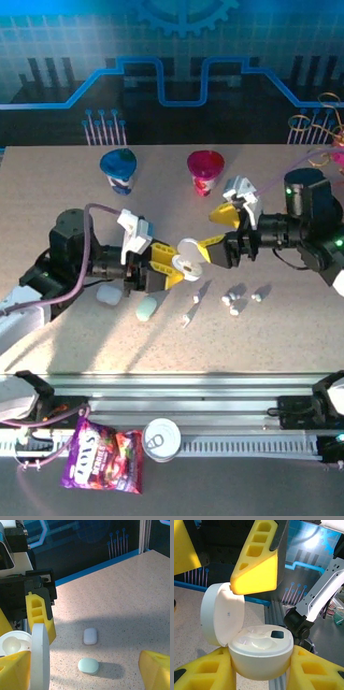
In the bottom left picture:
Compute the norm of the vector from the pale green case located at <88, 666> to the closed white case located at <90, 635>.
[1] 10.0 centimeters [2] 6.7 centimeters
[1]
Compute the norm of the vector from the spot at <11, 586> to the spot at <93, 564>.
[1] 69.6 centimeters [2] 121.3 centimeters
[1]
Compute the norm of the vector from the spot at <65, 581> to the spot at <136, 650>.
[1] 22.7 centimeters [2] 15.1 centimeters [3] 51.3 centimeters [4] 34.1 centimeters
[3]
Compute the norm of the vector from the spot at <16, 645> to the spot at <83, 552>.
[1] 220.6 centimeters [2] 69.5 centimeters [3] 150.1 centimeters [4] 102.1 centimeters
[2]
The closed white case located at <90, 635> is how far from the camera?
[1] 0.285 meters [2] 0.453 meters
[2]
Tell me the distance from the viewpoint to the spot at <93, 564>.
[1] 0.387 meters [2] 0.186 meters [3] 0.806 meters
[3]
